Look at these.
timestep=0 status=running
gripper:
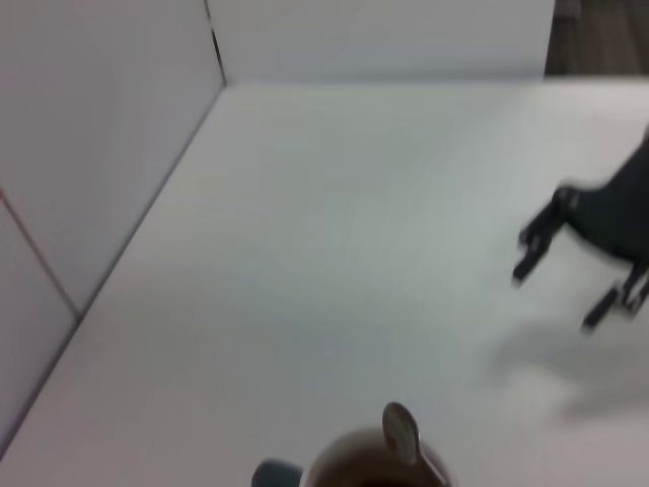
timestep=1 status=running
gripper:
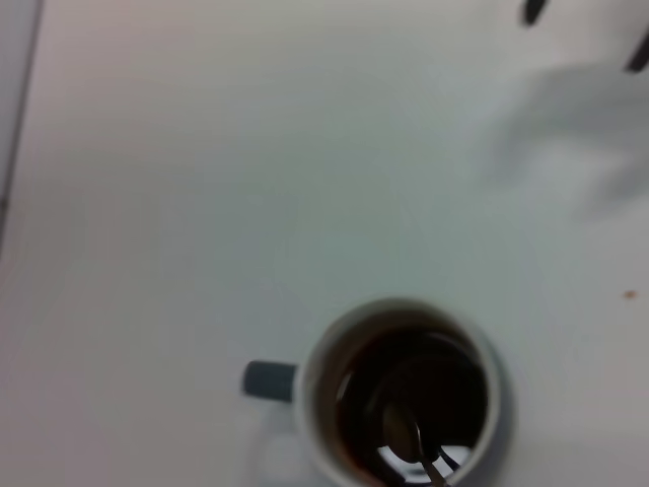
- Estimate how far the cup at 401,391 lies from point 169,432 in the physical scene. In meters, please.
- 0.135 m
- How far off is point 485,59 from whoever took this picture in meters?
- 0.373 m
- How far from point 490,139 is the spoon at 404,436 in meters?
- 0.173 m
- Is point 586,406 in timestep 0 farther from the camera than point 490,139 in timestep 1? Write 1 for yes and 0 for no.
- 1
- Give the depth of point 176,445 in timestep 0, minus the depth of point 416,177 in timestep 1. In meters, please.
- 0.080 m
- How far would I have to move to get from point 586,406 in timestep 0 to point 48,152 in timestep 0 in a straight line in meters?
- 0.436 m
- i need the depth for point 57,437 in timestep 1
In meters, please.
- 0.373 m
